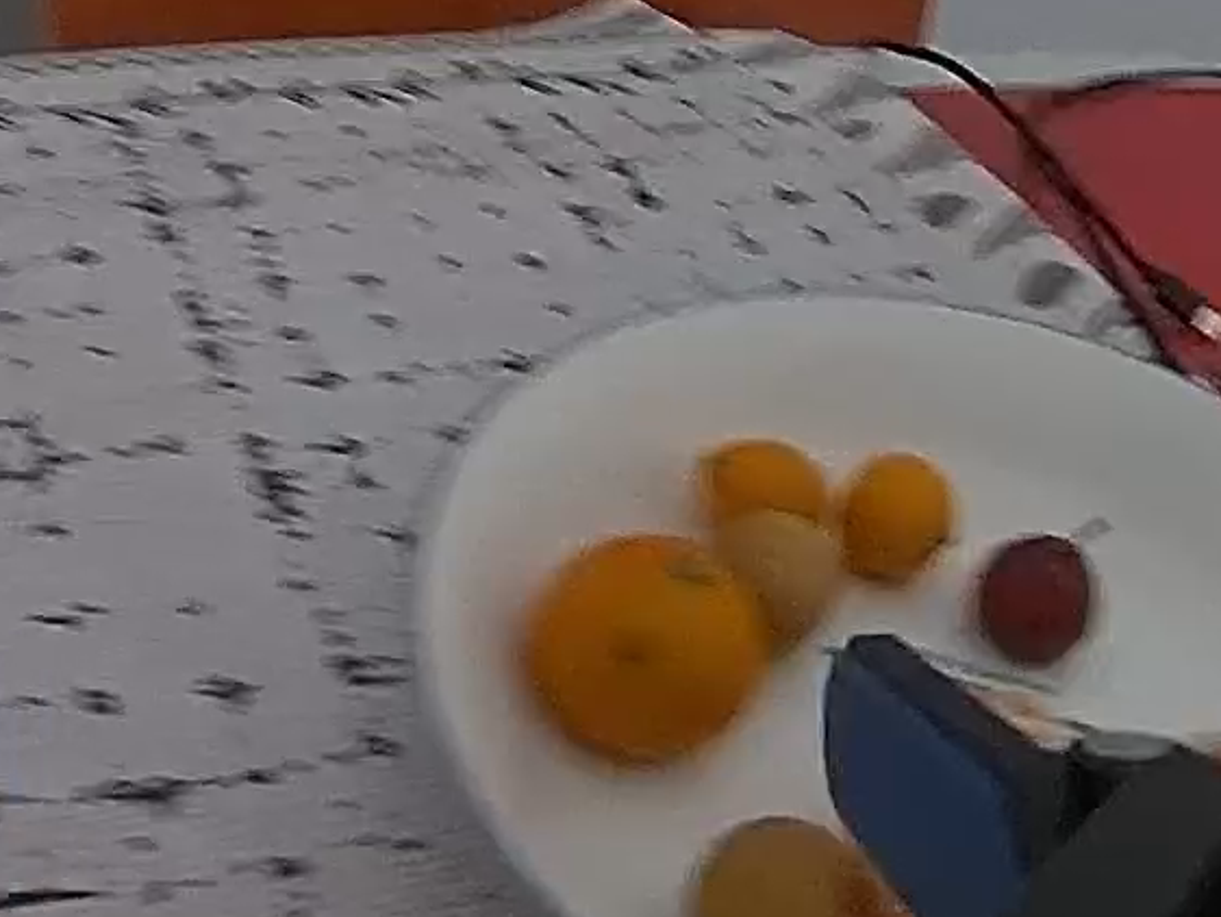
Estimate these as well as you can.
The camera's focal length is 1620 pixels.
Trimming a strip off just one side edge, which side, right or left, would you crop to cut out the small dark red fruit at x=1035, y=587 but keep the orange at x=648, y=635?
Right.
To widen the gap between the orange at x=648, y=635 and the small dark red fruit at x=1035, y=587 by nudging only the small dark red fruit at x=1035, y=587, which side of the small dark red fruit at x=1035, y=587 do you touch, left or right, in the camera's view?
Left.
